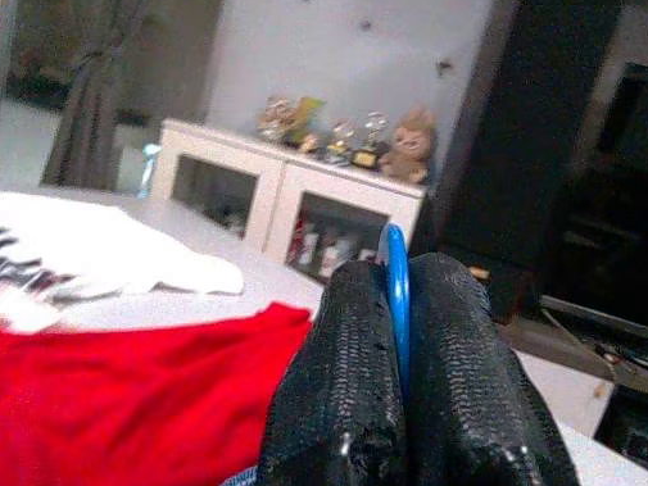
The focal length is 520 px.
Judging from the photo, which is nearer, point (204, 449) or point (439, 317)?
point (439, 317)

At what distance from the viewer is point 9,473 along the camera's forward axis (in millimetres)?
326

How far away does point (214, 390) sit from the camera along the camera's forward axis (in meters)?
0.47

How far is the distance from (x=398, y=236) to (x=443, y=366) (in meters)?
0.03

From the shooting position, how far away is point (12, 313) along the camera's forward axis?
50.3cm

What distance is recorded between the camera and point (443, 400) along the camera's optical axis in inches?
2.37

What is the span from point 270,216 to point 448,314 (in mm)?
1311

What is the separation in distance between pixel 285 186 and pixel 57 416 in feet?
3.28

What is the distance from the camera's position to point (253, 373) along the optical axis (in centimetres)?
49.5

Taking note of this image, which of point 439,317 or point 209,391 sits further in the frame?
point 209,391

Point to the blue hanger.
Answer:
[394,296]

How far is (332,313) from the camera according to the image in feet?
0.25

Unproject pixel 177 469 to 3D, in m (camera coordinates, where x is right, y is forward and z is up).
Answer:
(-0.099, 0.362, -0.155)

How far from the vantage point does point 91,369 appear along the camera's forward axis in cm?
46.3

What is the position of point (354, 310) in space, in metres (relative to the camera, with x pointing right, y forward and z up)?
(0.004, 0.074, -0.010)

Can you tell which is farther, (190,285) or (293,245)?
(293,245)

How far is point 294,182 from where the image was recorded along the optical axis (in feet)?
4.40

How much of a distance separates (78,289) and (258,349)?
0.26m
